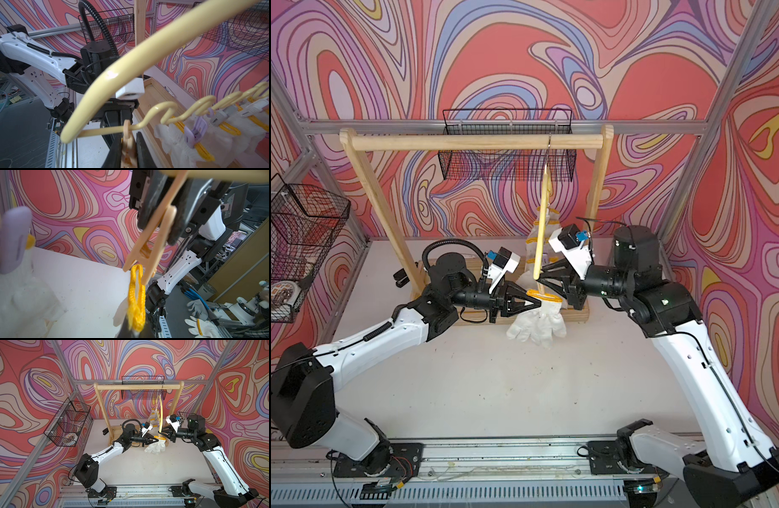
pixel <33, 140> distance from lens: 48 cm
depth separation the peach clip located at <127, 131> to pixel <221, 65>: 38 cm
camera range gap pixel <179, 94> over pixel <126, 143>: 56 cm
